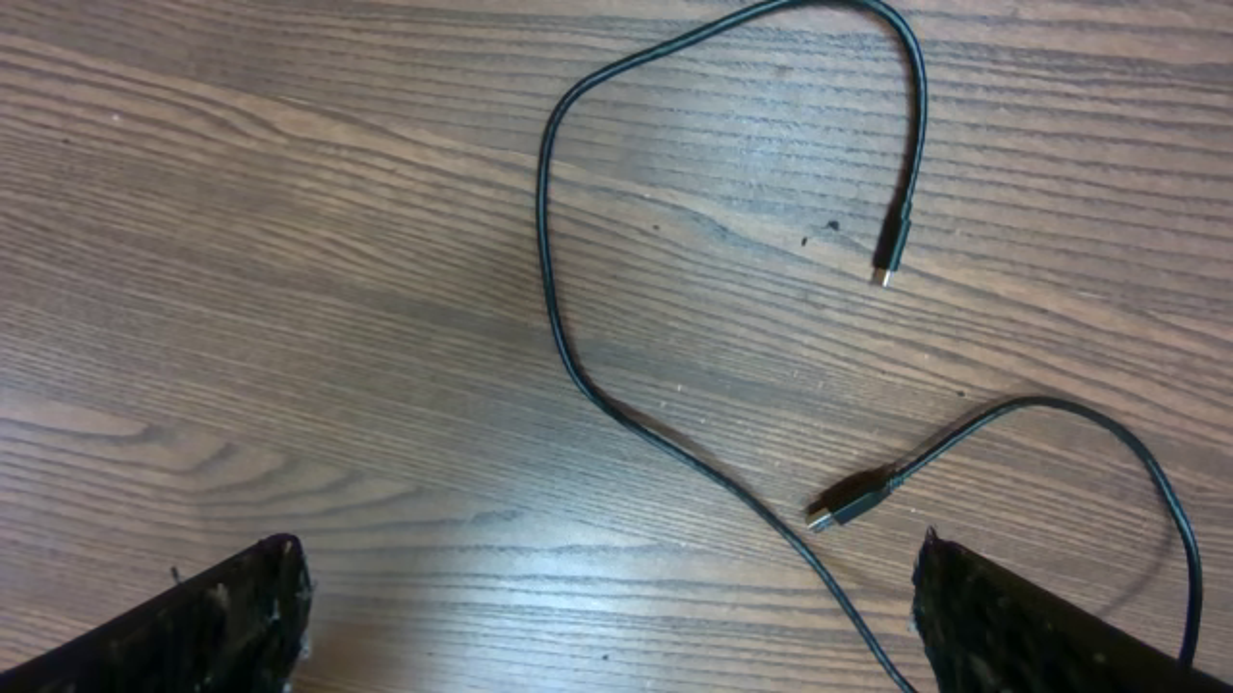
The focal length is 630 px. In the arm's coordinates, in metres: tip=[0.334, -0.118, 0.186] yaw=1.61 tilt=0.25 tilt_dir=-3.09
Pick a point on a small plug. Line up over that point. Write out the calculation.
Small plug: at (854, 497)
Spot straight below the gripper: (618, 336)
Error right in the image ≈ 0.112 m
Error up in the image ≈ -0.075 m
Image right, in the arm's axes = (cos(yaw), sin(yaw)) = (cos(1.61), sin(1.61)) = (-0.039, 0.999)
Image up, in the arm's axes = (-sin(yaw), cos(yaw)) = (-0.999, -0.039)
Move = error right × image right + error up × image up = 0.112 × (-0.039, 0.999) + (-0.075) × (-0.999, -0.039) = (0.071, 0.115) m
Target = tip + move = (0.334, -0.118) + (0.071, 0.115) = (0.405, -0.003) m
Distance to move = √(0.071² + 0.115²) = 0.135 m
Already lined up (within 0.02 m)? 0.135 ≥ 0.02, so no
